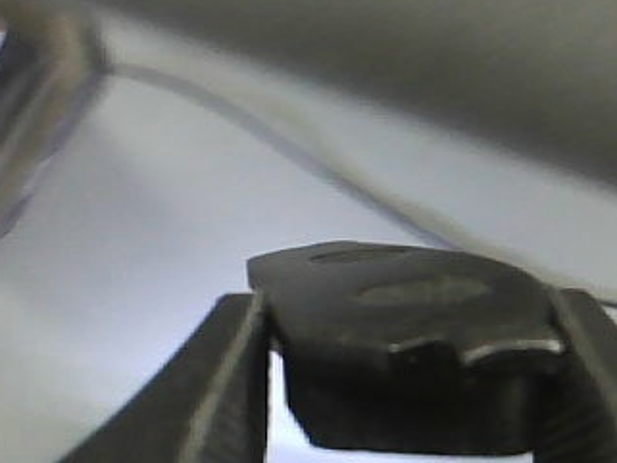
Operator: What is the depth value of the spot at pixel [262, 425]?
Robot: Close to 10.8 centimetres.
Operator: Could you estimate how far the spot at pixel [525, 72] is from the camera?
Robot: 32.0 centimetres from the camera.
Operator: How far is the spot at pixel [591, 0] from where the picture was taken?
Robot: Somewhere near 31.9 centimetres.
Operator: The spot at pixel [135, 308]: how much farther than the spot at pixel [566, 381]?
Robot: The spot at pixel [135, 308] is farther by 87.6 centimetres.
Operator: How far does the spot at pixel [498, 352] lie from the point of view of this shot?
Robot: 10.2 centimetres.
Operator: is the camera less than 5 centimetres away from the spot at pixel [573, 444]
Write 1 for yes and 0 for no.
Robot: 0
Operator: Not the pixel distance, the real one: how far is the spot at pixel [135, 308] from the spot at pixel [566, 381]?
Robot: It's about 89.9 centimetres.
